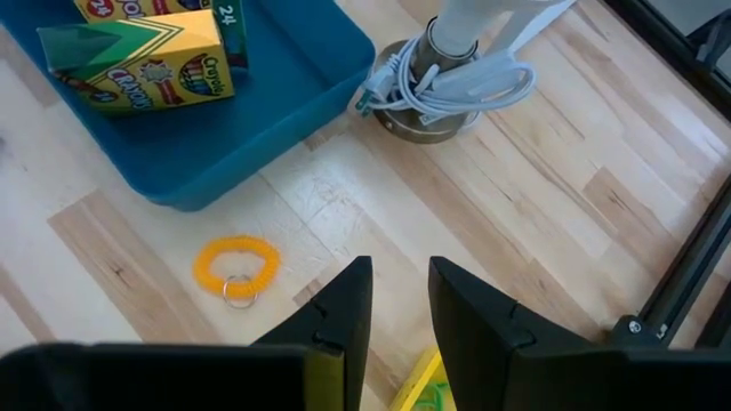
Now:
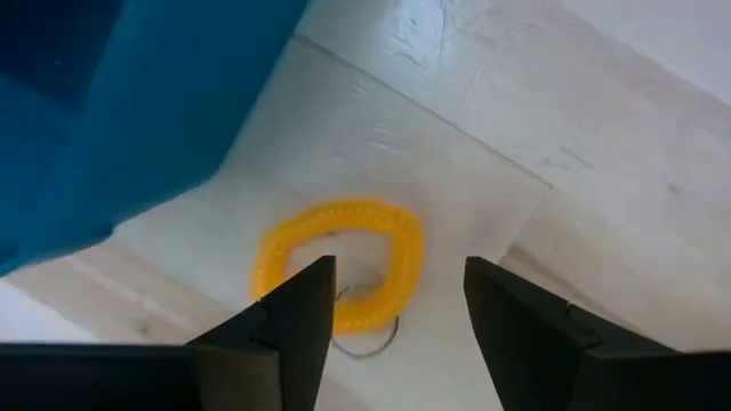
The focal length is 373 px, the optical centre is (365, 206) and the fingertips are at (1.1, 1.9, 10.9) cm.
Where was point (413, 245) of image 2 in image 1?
[274, 266]
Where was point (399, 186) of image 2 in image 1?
[277, 241]
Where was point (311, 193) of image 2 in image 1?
[239, 231]
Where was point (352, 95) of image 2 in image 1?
[272, 202]
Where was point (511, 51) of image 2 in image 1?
[335, 208]
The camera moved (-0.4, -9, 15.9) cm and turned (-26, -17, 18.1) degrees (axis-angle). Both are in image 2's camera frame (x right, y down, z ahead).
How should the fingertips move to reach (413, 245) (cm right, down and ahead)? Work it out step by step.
Match in image 1: (274, 266)
Lens distortion: small
With the camera's turn undone = (274, 266) rotated by (26, 17, -18.1) degrees = (382, 103)
Parallax in y = 103 - 245 = -142 px
Pixels from centre = 103 - 206 = -103 px
Depth = (focal length * move down - pixels from centre * move ahead) / parallax = (373 * (-9) - (-103) * 15.9) / (-142) = (-3357 - (-1637.7)) / (-142) = -1719.3 / (-142) = 12.1 cm
Right of the camera = (x - centre x) * depth / focal length = (413 - 365) * 12.1 / 373 = 1.6 cm
Down from the camera = (y - centre y) * depth / focal length = (245 - 206) * 12.1 / 373 = 1.3 cm
Offset = (right, down, depth) - fingertips = (1.6, 1.3, 12.1) - (1.1, 1.9, 10.9) = (0.5, -0.6, 1.2) cm
Between the fingers? maybe
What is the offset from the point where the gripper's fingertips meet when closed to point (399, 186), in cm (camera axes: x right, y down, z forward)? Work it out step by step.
Match in image 1: (277, 241)
Lens distortion: small
With the camera's turn undone = (277, 241) rotated by (26, 17, -18.1) degrees = (376, 78)
Parallax in y = 78 - 186 = -108 px
Pixels from centre = 78 - 206 = -128 px
Depth = (focal length * move down - pixels from centre * move ahead) / parallax = (373 * (-9) - (-128) * 15.9) / (-108) = (-3357 - (-2035.2)) / (-108) = -1321.8 / (-108) = 12.2 cm
Right of the camera = (x - centre x) * depth / focal length = (399 - 365) * 12.2 / 373 = 1.1 cm
Down from the camera = (y - centre y) * depth / focal length = (186 - 206) * 12.2 / 373 = -0.7 cm
Offset = (right, down, depth) - fingertips = (1.1, -0.7, 12.2) - (1.1, 1.9, 10.9) = (0.0, -2.6, 1.3) cm
Between the fingers? no
